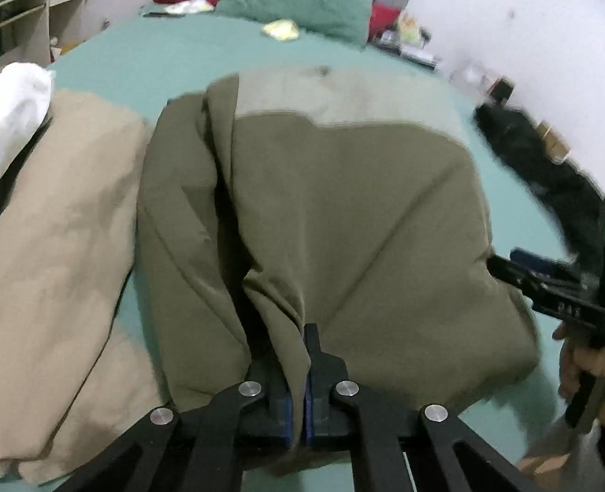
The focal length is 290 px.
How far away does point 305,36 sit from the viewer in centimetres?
79.0

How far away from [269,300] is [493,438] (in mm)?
228

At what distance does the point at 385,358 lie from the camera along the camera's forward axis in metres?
0.13

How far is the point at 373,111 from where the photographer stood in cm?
17.5

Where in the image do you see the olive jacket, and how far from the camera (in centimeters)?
(345,232), 13.9 centimeters

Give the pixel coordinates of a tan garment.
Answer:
(44, 278)

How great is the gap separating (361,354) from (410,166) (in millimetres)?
111

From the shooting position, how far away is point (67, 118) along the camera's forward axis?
153 millimetres

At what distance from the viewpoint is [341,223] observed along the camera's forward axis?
0.14m

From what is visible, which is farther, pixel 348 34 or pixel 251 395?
pixel 348 34

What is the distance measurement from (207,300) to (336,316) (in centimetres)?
5.9

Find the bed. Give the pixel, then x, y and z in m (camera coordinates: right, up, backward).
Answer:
(206, 51), at (-0.194, 0.406, -0.470)

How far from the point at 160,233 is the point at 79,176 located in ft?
0.29

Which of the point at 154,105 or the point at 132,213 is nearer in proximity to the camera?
the point at 132,213

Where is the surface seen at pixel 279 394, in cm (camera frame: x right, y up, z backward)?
(-0.6, -4.2, -7.4)

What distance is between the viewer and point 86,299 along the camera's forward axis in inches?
4.53

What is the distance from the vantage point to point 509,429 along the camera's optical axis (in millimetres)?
164

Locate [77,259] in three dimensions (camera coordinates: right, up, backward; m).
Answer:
(-0.120, -0.006, -0.119)

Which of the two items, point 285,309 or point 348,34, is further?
point 348,34

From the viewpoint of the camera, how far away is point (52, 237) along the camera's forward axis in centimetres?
10.9
